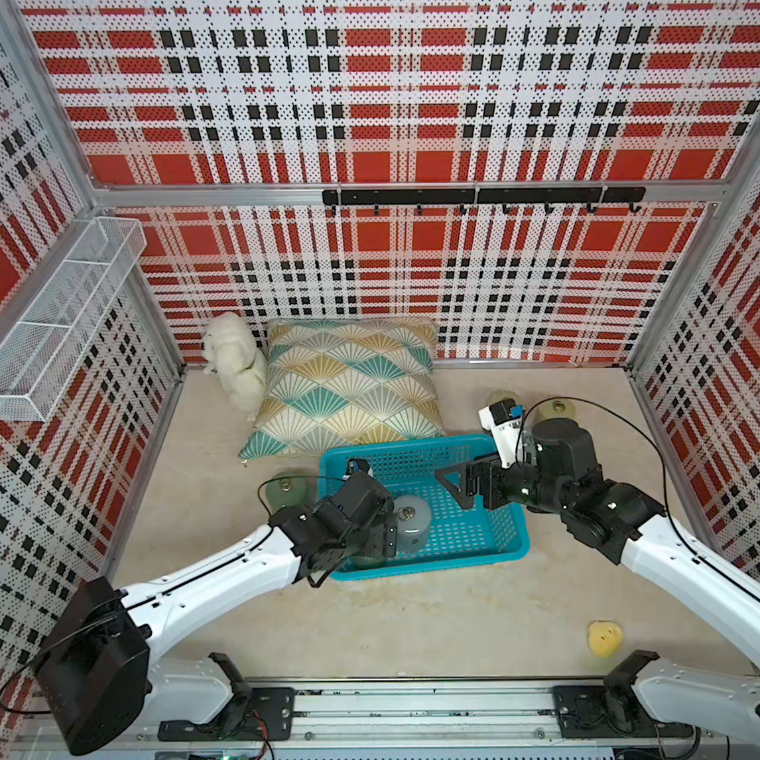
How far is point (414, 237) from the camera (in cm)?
101.4
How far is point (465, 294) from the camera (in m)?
1.147
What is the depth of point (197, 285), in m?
1.108
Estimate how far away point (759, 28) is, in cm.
74.0
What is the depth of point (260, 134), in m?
0.849
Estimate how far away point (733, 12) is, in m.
0.724
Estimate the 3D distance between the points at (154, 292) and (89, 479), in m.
0.446
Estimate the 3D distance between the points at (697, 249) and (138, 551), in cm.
126.7
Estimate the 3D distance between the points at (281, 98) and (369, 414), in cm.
56.2
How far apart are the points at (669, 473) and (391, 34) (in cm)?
98.0
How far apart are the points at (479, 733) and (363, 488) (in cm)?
44.4
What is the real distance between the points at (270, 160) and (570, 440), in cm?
72.3
